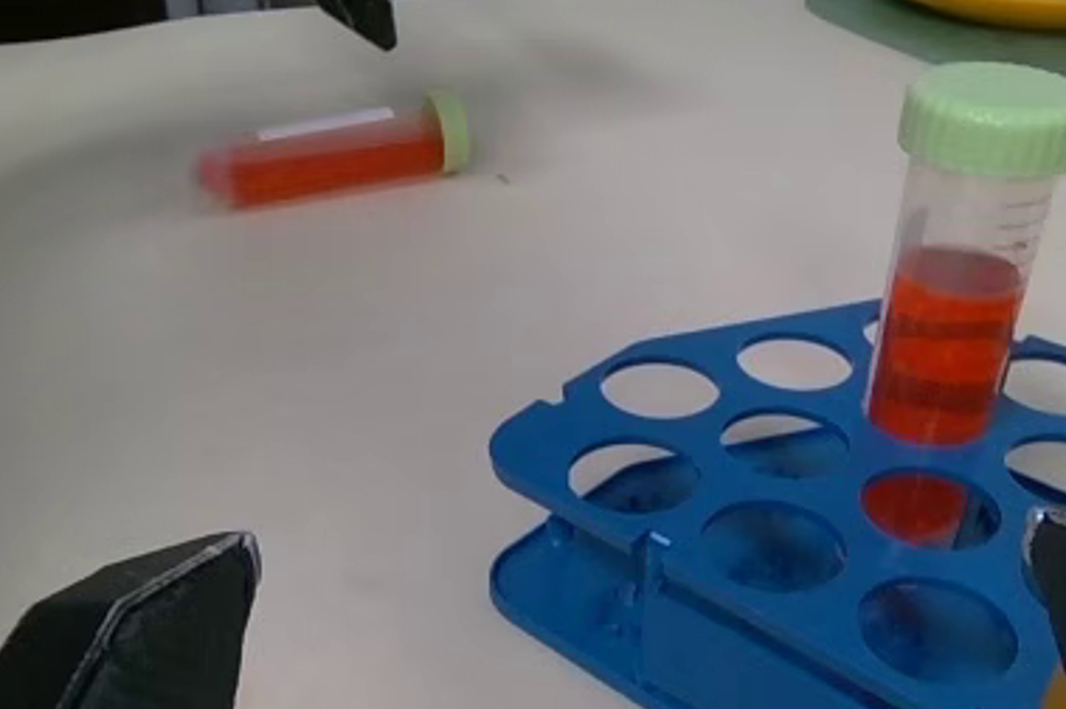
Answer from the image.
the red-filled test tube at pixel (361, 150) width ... 3.2 cm.
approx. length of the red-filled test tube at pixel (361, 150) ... 11.2 cm.
